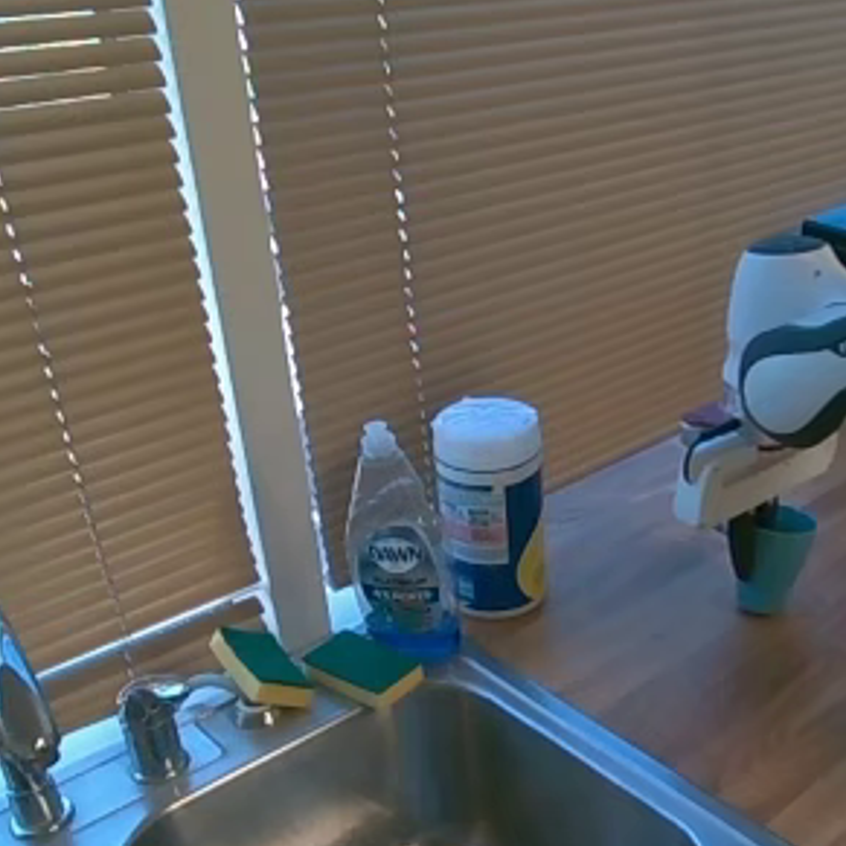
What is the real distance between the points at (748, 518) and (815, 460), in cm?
9.2
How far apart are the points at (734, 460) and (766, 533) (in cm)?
12.9
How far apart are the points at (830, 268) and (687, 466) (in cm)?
20.9
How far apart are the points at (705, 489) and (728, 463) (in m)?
0.033
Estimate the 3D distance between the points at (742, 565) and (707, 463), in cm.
16.7
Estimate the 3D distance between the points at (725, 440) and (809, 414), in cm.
16.8
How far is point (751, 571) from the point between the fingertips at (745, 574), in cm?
1.7
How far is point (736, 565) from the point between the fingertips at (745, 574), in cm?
1.8
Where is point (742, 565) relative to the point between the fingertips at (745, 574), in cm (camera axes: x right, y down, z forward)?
-0.6, -0.9, -1.9
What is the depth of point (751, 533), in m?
1.151
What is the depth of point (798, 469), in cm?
114.3
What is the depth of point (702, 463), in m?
1.051
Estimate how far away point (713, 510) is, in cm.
107.9
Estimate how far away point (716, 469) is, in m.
1.054
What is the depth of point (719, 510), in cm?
108.5
